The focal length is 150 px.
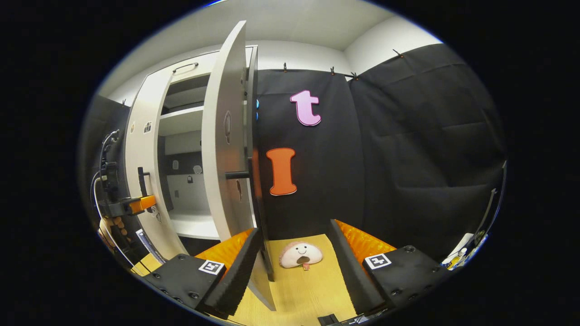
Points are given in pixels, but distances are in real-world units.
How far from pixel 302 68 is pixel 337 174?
0.38m

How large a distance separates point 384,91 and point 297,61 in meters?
0.31

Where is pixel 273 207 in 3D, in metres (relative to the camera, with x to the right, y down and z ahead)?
(-0.035, 0.092, 0.277)

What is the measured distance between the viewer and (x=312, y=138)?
28.4 cm

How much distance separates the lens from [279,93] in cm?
27.1

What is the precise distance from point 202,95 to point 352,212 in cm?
37.8

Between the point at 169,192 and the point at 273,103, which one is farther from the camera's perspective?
the point at 273,103

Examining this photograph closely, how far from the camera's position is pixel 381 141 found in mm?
255

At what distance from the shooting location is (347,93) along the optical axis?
0.942ft

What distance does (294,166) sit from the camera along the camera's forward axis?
0.924 ft

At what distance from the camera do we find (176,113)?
0.322 feet

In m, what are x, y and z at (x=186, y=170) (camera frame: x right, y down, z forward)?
(-0.162, 0.006, 0.182)

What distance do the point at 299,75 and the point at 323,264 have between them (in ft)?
1.44

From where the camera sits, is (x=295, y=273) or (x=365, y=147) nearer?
(x=295, y=273)

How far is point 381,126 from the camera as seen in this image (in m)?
0.25

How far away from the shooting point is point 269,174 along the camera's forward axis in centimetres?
27.5

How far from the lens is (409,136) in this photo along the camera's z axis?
198 mm

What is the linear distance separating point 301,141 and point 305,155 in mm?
32

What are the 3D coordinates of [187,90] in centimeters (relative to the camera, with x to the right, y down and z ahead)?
(-13.0, -10.9, 12.3)

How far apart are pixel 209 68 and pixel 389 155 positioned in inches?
13.06
